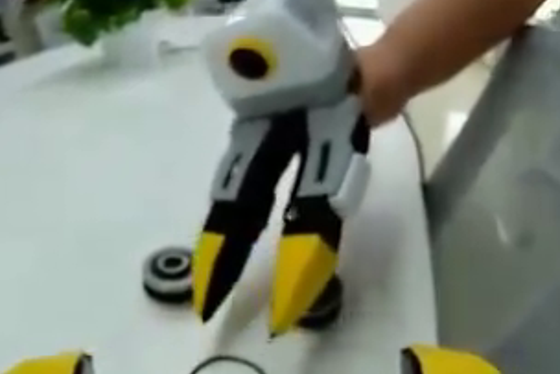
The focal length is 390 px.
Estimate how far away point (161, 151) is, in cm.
44.1
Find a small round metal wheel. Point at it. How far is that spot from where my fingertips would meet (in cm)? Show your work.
Where the fingertips would meet: pixel (252, 359), depth ≈ 11.6 cm
Small round metal wheel: pixel (325, 315), depth ≈ 21.3 cm
Ahead = object depth − fingertip depth = 21.3 − 11.6 = 9.7 cm
Right of the fingertips ≈ 4.5 cm
Down from the fingertips ≈ 2.3 cm
Distance = √(ahead² + right² + down²) = √(9.7² + 4.5² + 2.3²) = 10.9 cm
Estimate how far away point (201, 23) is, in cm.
150.3
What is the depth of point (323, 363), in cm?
19.4
